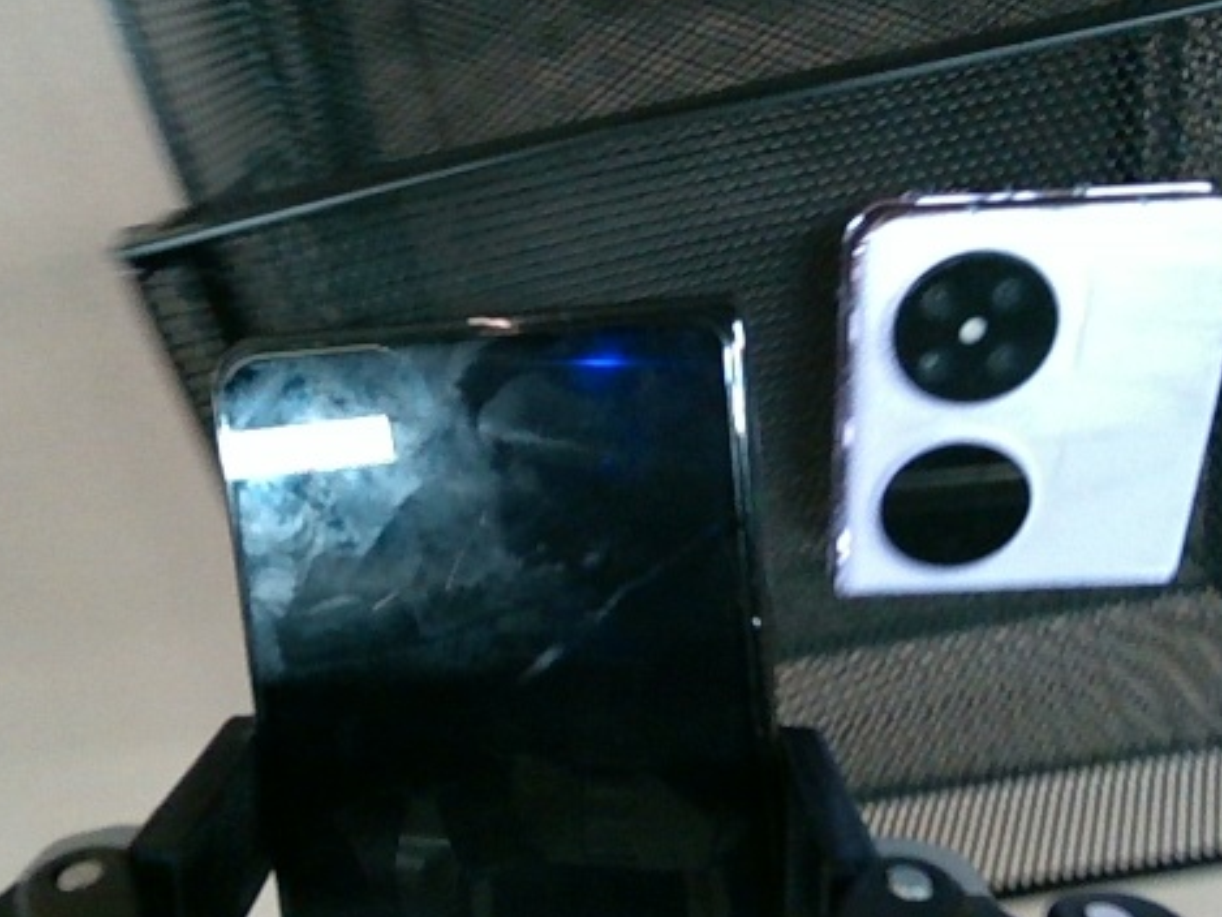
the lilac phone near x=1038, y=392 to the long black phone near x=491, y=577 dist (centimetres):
12.2
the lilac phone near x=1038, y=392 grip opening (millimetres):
77
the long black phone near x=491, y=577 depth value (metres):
0.140
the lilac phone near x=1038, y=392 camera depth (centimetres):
20.0
